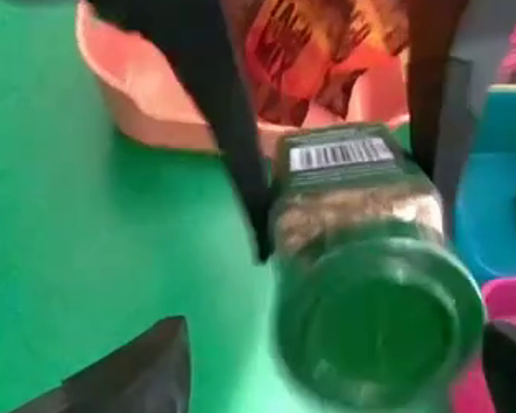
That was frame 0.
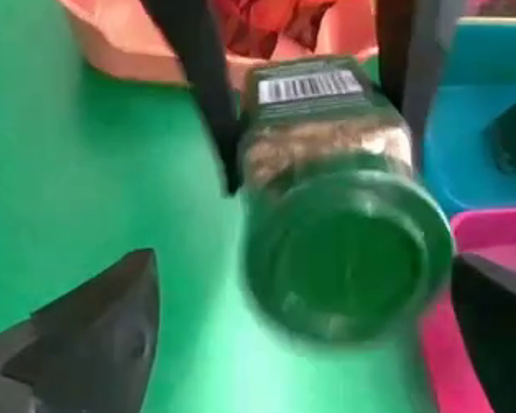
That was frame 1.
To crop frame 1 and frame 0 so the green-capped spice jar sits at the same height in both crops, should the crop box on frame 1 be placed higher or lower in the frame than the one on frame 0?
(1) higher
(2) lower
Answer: 1
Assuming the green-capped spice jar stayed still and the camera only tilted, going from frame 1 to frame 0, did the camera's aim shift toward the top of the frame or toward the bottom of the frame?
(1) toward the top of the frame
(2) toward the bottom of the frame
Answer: 1
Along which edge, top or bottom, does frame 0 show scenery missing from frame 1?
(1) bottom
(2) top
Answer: 2
